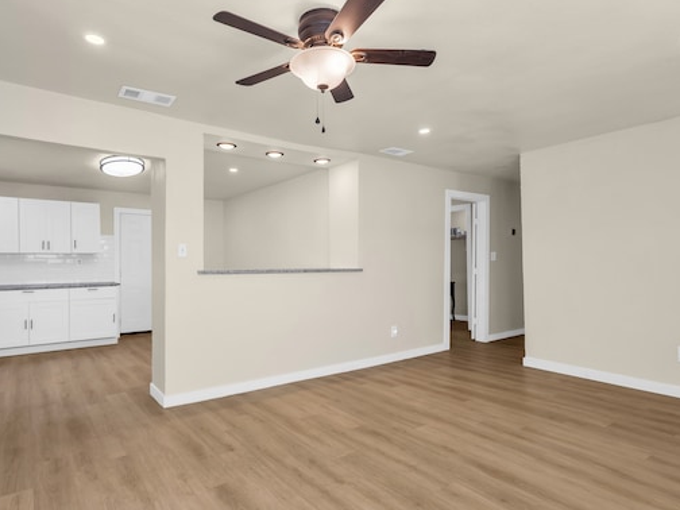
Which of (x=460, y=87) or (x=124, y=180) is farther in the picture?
(x=124, y=180)

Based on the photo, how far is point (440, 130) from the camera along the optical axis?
3.92 metres

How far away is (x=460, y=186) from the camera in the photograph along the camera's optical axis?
5.74 meters

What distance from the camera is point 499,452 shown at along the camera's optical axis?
267 cm

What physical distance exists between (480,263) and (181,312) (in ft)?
13.5

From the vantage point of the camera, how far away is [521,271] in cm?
654

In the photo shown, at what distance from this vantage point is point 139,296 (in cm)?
672

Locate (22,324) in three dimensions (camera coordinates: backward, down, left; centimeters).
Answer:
(-510, 87, 396)

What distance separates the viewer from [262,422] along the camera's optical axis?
10.2 feet

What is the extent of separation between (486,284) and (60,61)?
533cm

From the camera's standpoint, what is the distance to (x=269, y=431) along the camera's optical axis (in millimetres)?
2960

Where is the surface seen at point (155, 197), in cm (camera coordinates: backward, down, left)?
(-363, -50, 162)

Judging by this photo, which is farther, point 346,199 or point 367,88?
point 346,199

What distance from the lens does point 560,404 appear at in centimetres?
358

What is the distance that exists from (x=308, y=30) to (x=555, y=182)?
352 cm

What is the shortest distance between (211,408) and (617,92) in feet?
12.7

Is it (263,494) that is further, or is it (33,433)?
(33,433)

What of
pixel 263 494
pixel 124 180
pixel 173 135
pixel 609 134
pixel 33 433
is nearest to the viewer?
pixel 263 494

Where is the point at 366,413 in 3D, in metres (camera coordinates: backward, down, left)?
(-3.32, 1.23, -0.20)

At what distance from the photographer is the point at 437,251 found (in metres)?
5.49

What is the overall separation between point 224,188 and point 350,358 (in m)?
3.47

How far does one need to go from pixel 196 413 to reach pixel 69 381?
1774 mm

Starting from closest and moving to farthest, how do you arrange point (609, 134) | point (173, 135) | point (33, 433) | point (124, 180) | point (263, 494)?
point (263, 494) → point (33, 433) → point (173, 135) → point (609, 134) → point (124, 180)
